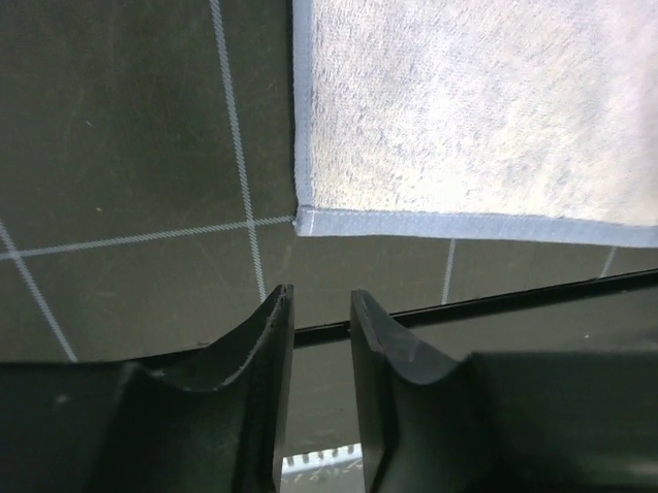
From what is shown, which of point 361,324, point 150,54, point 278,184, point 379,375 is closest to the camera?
point 379,375

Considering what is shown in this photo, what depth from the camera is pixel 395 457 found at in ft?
0.207

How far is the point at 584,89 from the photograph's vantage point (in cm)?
18.3

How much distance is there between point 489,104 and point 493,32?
1.14 inches

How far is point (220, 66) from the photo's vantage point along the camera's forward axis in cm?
15.3

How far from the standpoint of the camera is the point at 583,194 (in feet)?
0.707

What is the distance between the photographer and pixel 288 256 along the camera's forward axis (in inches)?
8.01

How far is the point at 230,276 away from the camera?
203 millimetres

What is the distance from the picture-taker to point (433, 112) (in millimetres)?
177

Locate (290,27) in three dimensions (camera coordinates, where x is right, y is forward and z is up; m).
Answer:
(-0.014, 0.150, 0.082)

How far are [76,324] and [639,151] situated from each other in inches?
11.80

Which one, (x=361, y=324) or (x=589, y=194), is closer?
(x=361, y=324)

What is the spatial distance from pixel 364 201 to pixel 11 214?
0.496 feet

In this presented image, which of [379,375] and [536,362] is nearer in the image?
[536,362]

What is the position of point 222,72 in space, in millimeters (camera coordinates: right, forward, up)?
(-41, 154, 66)

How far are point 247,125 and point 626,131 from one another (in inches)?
7.23

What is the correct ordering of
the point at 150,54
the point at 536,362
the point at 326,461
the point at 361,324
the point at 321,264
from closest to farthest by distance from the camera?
the point at 536,362
the point at 361,324
the point at 150,54
the point at 321,264
the point at 326,461

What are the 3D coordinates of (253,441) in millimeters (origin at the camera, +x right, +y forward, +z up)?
(-12, 65, -31)

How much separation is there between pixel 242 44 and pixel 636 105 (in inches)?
7.26

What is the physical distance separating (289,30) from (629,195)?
0.660ft

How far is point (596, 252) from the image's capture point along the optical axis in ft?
0.794

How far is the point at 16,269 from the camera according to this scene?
18.0 cm
